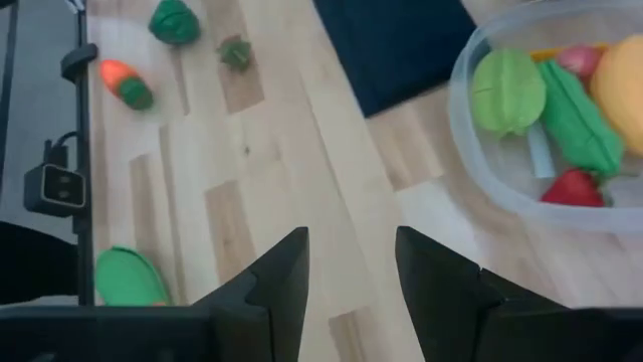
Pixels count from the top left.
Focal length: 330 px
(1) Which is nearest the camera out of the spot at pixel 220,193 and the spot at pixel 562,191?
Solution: the spot at pixel 562,191
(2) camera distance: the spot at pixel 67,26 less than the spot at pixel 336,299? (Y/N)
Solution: N
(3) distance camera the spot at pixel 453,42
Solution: 0.296 metres
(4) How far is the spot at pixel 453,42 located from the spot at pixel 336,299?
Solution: 0.250 metres
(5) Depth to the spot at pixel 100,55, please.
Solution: 0.447 metres
